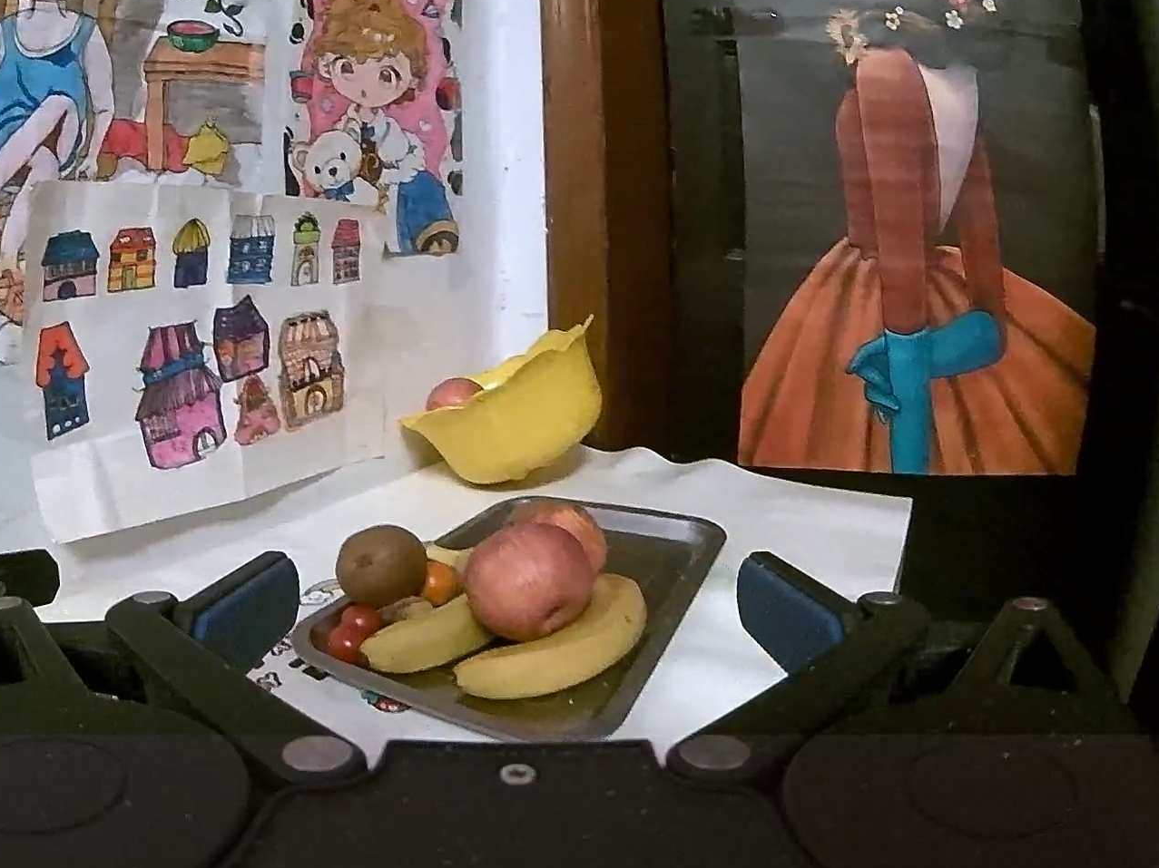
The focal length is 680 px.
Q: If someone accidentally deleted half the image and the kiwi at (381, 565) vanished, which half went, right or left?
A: left
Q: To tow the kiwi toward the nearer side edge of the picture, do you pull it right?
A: no
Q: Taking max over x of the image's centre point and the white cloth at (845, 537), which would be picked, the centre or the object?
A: the object
